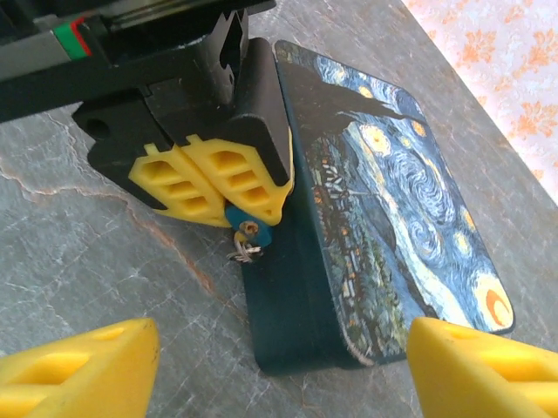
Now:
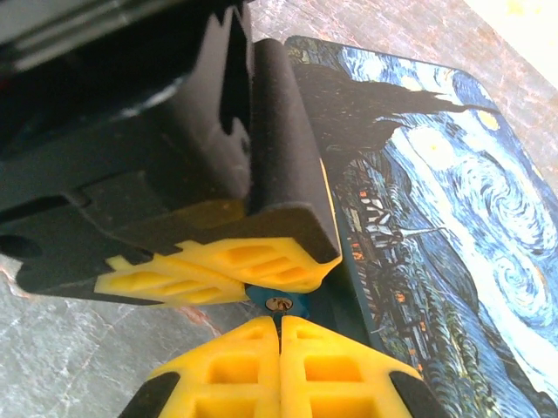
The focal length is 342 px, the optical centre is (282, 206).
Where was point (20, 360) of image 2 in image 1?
[26, 246]
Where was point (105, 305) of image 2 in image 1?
[96, 219]
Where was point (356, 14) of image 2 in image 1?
[335, 34]
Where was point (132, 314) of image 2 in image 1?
[116, 230]
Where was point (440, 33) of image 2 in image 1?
[406, 63]
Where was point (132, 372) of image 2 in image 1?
[111, 271]
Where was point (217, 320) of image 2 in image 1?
[184, 247]
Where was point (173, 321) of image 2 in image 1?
[149, 241]
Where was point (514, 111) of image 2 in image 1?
[456, 137]
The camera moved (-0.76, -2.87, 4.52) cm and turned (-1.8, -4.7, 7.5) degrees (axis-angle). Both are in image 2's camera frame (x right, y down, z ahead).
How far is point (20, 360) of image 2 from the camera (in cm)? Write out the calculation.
Same point in image 1: (26, 246)
Lens distortion: small
Corrected for the turn = (26, 246) rotated by (1.8, 4.7, -7.5) degrees = (74, 263)
Shift in y = 263 − 360 = -97 px
Pixels from centre = 263 − 206 = 57 px
Depth = (focal length × move down − pixels from centre × move ahead) / shift = (342 × (-2.87) − 57 × 4.52) / (-97) = (-981.54 − 257.64) / (-97) = -1239.18 / (-97) = 12.8 cm
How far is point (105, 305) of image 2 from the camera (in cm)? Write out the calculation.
Same point in image 1: (96, 219)
Lens distortion: small
Corrected for the turn = (96, 219) rotated by (1.8, 4.7, -7.5) degrees = (134, 229)
Shift in y = 229 − 305 = -76 px
Pixels from centre = 229 − 206 = 23 px
Depth = (focal length × move down − pixels from centre × move ahead) / shift = (342 × (-2.87) − 23 × 4.52) / (-76) = (-981.54 − 103.96) / (-76) = -1085.5 / (-76) = 14.3 cm
